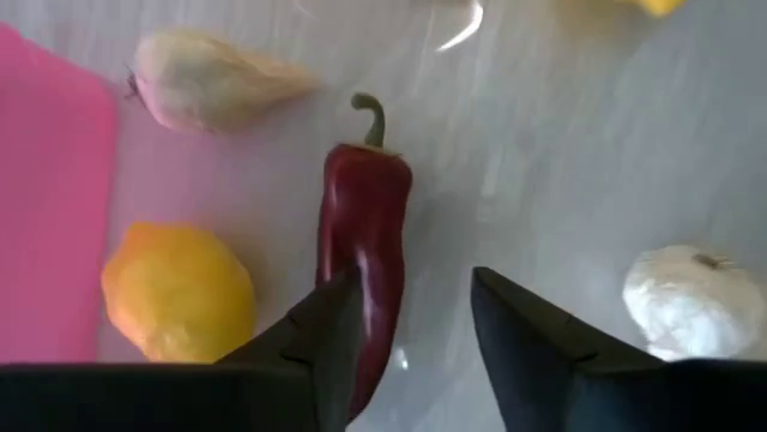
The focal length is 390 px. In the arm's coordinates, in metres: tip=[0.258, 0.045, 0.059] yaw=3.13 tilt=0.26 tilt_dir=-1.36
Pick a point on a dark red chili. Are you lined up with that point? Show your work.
Dark red chili: pixel (363, 240)
Spot straight below the gripper: (417, 248)
Error right in the picture ≈ -0.020 m
Error up in the picture ≈ 0.008 m
Picture right, in the arm's axes = (cos(yaw), sin(yaw)) = (cos(3.13), sin(3.13)) = (-1.000, 0.012)
Picture up, in the arm's axes = (-sin(yaw), cos(yaw)) = (-0.012, -1.000)
Move = error right × picture right + error up × picture up = -0.020 × (-1.000, 0.012) + 0.008 × (-0.012, -1.000) = (0.020, -0.008) m
New position = tip + move = (0.258, 0.045) + (0.020, -0.008) = (0.278, 0.037) m
Distance to move = √(0.020² + (-0.008)²) = 0.022 m
Lined up (within 0.02 m)? 0.022 ≥ 0.02, so no
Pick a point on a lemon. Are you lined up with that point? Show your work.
Lemon: pixel (177, 292)
Spot straight below the gripper: (417, 248)
Error right in the picture ≈ -0.085 m
Error up in the picture ≈ -0.010 m
Picture right, in the arm's axes = (cos(yaw), sin(yaw)) = (cos(3.13), sin(3.13)) = (-1.000, 0.012)
Picture up, in the arm's axes = (-sin(yaw), cos(yaw)) = (-0.012, -1.000)
Move = error right × picture right + error up × picture up = -0.085 × (-1.000, 0.012) + (-0.010) × (-0.012, -1.000) = (0.085, 0.009) m
New position = tip + move = (0.258, 0.045) + (0.085, 0.009) = (0.343, 0.054) m
Distance to move = √(0.085² + 0.009²) = 0.085 m
Lined up (within 0.02 m)? 0.085 ≥ 0.02, so no
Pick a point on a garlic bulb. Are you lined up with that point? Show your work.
Garlic bulb: pixel (211, 78)
Spot straight below the gripper: (417, 248)
Error right in the picture ≈ -0.072 m
Error up in the picture ≈ 0.065 m
Picture right, in the arm's axes = (cos(yaw), sin(yaw)) = (cos(3.13), sin(3.13)) = (-1.000, 0.012)
Picture up, in the arm's axes = (-sin(yaw), cos(yaw)) = (-0.012, -1.000)
Move = error right × picture right + error up × picture up = -0.072 × (-1.000, 0.012) + 0.065 × (-0.012, -1.000) = (0.071, -0.066) m
New position = tip + move = (0.258, 0.045) + (0.071, -0.066) = (0.329, -0.021) m
Distance to move = √(0.071² + (-0.066)²) = 0.097 m
Lined up (within 0.02 m)? 0.097 ≥ 0.02, so no
